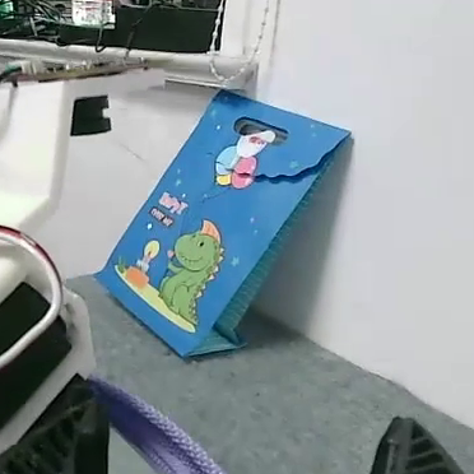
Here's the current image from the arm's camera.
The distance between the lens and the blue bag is 57.4 cm.
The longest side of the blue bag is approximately 25.6 cm.
